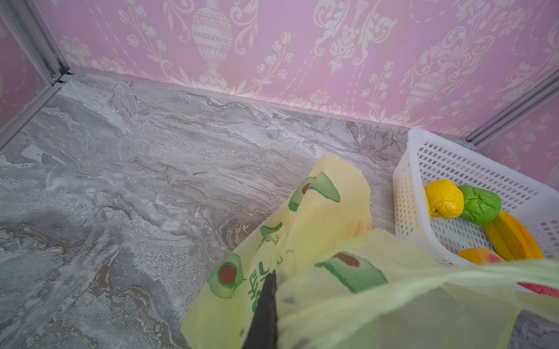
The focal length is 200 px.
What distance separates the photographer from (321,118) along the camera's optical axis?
0.523 meters

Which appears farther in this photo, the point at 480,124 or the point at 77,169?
the point at 480,124

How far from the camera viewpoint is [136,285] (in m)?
0.237

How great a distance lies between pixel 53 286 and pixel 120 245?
0.216ft

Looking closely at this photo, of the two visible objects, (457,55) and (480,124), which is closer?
(457,55)

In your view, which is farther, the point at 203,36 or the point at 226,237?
the point at 203,36

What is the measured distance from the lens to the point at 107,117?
0.360m

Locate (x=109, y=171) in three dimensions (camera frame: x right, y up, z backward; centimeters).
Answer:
(-26.1, -0.1, -30.6)

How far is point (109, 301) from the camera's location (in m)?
0.223

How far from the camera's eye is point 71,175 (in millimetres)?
288

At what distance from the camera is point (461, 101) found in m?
0.573

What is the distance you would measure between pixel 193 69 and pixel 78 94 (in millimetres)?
218

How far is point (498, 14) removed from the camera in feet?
1.335

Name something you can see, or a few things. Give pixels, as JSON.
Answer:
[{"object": "white basket", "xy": [406, 181]}, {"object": "plastic bag", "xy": [333, 212]}]

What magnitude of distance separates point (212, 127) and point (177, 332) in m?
0.318

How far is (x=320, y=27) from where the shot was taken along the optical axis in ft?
1.337

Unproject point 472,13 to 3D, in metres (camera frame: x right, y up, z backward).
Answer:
(0.404, 0.304, -0.404)

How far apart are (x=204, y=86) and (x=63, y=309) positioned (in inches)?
17.32
